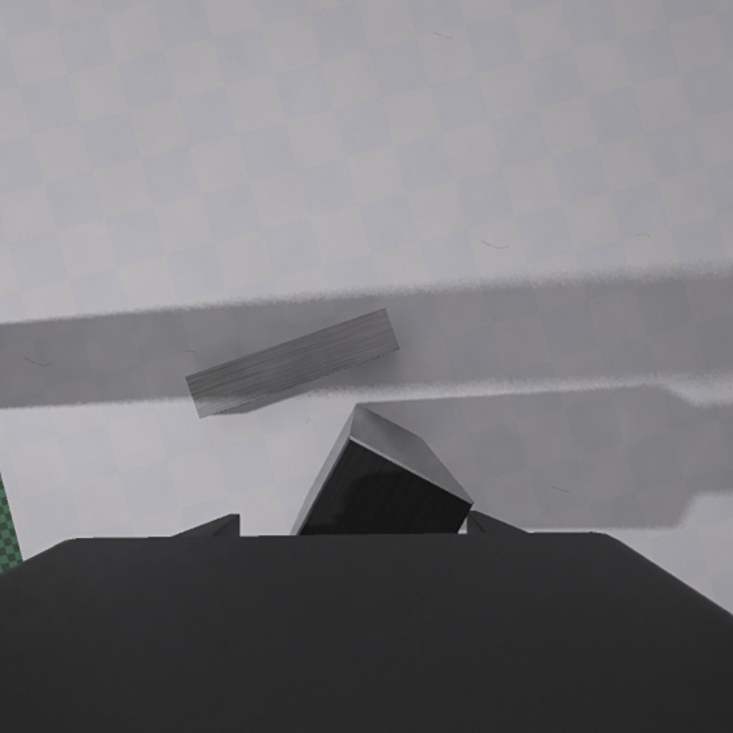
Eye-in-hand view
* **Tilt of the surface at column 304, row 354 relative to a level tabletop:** 0°
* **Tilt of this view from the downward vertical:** 0°
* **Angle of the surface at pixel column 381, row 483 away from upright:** 90°
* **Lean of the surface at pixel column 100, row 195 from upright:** 90°
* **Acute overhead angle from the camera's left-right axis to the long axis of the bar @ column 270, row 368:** 19°
